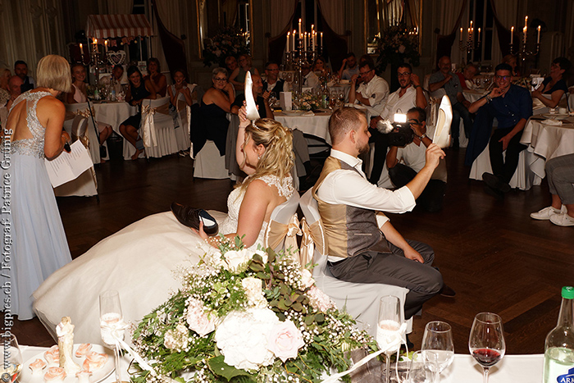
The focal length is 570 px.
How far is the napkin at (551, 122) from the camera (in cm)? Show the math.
Edge pixels: (541, 121), (562, 124)
Physical size ~ 20.4 cm
Size in pixels = sqrt((562 - 541)**2 + (124 - 121)**2) = 21 px
Depth = focal length * physical size / size in pixels = 570 * 20.4 / 21 = 553.7 cm
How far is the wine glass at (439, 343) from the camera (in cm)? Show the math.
Edge pixels: (433, 320), (440, 373)
Physical size ~ 12.1 cm
Size in pixels = sqrt((440 - 433)**2 + (373 - 320)**2) = 53 px
Depth = focal length * physical size / size in pixels = 570 * 12.1 / 53 = 130.1 cm
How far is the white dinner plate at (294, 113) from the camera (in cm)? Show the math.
Edge pixels: (282, 113), (305, 113)
Physical size ~ 26.4 cm
Size in pixels = 305 - 282 = 23 px
Depth = focal length * physical size / size in pixels = 570 * 26.4 / 23 = 654.3 cm
